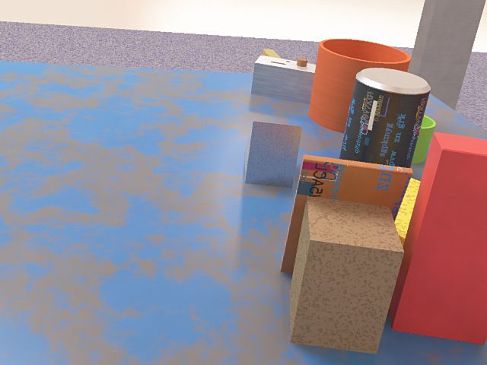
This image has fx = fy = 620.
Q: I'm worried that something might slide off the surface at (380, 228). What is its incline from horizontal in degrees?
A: 0
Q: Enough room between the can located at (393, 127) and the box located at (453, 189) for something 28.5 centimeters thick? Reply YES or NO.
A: NO
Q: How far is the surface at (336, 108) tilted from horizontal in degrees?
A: 89
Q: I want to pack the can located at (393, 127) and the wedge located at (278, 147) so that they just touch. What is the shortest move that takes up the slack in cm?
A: 5.2
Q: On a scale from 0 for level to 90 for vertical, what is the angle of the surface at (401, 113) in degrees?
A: 90
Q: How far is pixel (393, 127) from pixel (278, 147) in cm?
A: 11.2
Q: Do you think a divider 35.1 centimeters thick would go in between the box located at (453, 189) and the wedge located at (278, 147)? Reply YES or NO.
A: NO
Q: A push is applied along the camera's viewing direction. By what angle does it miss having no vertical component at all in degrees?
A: 26
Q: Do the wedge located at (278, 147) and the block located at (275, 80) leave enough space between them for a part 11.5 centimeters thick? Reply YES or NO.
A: YES
